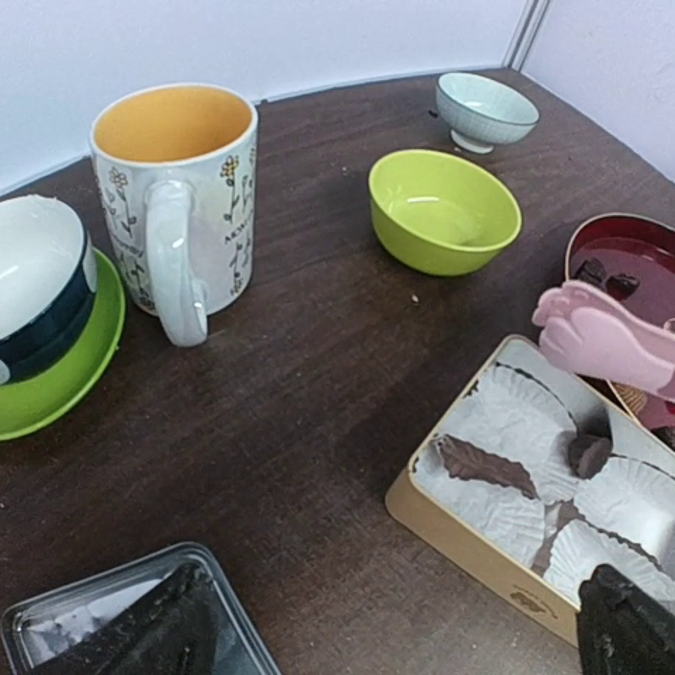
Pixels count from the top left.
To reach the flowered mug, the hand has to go left.
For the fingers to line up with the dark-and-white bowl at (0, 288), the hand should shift 24.5 cm left.
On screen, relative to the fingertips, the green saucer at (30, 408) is higher.
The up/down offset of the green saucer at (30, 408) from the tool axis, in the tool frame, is 3.1 cm down.
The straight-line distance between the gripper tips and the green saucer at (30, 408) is 24.0 cm.
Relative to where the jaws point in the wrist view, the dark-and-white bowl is 3.0 cm up.
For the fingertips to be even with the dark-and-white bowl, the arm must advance 15.3 cm.
